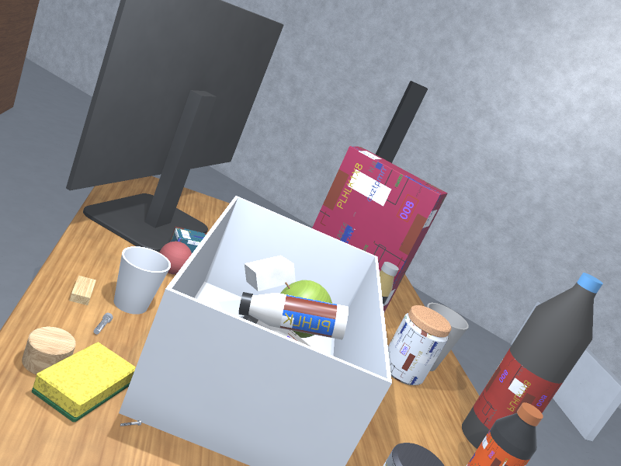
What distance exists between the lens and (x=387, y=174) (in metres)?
1.077

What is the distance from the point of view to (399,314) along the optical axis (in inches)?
48.67

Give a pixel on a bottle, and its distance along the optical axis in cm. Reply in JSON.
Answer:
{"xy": [296, 314], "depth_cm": 73.4}

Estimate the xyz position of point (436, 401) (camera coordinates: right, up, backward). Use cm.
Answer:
(21.3, -28.5, -96.9)

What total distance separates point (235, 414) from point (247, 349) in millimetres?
84

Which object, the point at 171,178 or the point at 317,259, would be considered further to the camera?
the point at 171,178

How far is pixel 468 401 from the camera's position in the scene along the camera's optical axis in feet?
3.337

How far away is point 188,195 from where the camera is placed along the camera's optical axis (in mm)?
1360

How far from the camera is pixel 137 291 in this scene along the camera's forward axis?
0.817 m

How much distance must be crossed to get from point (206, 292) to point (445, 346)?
43.6 centimetres

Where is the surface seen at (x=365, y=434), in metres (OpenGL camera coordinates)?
(0.077, -0.283, -0.806)

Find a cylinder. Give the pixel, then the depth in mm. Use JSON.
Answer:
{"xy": [46, 348], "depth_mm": 649}

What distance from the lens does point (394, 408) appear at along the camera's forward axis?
89.8cm

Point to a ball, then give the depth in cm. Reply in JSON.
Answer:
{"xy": [175, 255], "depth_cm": 95.8}

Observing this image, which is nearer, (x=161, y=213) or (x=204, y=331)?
(x=204, y=331)

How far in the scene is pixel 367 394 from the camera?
0.622 m

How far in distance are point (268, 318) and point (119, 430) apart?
21.7 cm

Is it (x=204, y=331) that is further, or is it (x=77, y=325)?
(x=77, y=325)

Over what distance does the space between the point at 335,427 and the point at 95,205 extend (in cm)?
67.8

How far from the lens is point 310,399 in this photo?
2.064 feet

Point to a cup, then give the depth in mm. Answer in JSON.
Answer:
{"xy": [139, 280], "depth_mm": 807}
